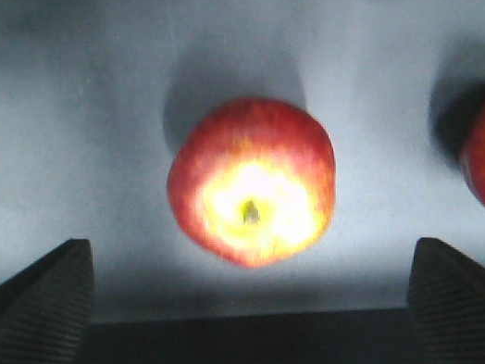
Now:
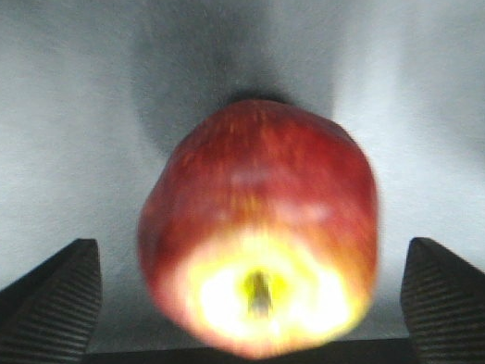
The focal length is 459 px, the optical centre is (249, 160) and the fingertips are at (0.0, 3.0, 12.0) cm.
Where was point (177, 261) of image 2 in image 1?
[197, 188]
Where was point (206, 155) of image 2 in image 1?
[217, 120]
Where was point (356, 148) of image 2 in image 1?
[315, 120]
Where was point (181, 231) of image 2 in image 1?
[200, 166]
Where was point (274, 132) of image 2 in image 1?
[260, 105]
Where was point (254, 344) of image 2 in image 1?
[249, 252]
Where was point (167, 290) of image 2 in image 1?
[190, 209]
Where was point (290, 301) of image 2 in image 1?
[273, 219]
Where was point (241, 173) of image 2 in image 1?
[239, 127]
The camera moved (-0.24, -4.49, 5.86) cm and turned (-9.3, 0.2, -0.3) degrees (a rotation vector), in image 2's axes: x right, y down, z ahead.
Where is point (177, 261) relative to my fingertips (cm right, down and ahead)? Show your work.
Match in image 1: (197, 188)
Lens distortion: small
With the camera's turn undone = (197, 188) rotated by (9.3, -0.2, 0.3) degrees = (195, 113)
Shift in y = 113 - 261 = -148 px
Pixels from centre = 113 - 160 = -47 px
Depth = (focal length * move down - pixels from centre * move ahead) / shift = (459 * (-4.49) - (-47) * 5.86) / (-148) = (-2060.91 - (-275.42)) / (-148) = -1785.49 / (-148) = 12.1 cm
Right of the camera = (x - centre x) * depth / focal length = (177 - 249) * 12.1 / 459 = -1.9 cm
Down from the camera = (y - centre y) * depth / focal length = (261 - 160) * 12.1 / 459 = 2.7 cm
From the fingertips = (right, down, depth) - fingertips = (-1.9, 2.7, 12.1) - (0.0, 3.0, 12.0) = (-1.9, -0.3, 0.1) cm
Would the fingertips close on that exact spot? yes
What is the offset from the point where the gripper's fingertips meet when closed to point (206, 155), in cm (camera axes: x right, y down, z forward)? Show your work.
Match in image 1: (217, 120)
Lens distortion: small
With the camera's turn undone = (217, 120) rotated by (9.3, -0.2, 0.3) degrees = (215, 43)
Shift in y = 43 - 155 = -112 px
Pixels from centre = 43 - 160 = -117 px
Depth = (focal length * move down - pixels from centre * move ahead) / shift = (459 * (-4.49) - (-117) * 5.86) / (-112) = (-2060.91 - (-685.62)) / (-112) = -1375.29 / (-112) = 12.3 cm
Right of the camera = (x - centre x) * depth / focal length = (206 - 249) * 12.3 / 459 = -1.2 cm
Down from the camera = (y - centre y) * depth / focal length = (155 - 160) * 12.3 / 459 = -0.1 cm
From the fingertips = (right, down, depth) - fingertips = (-1.2, -0.1, 12.3) - (0.0, 3.0, 12.0) = (-1.2, -3.1, 0.3) cm
Would the fingertips close on that exact spot? no
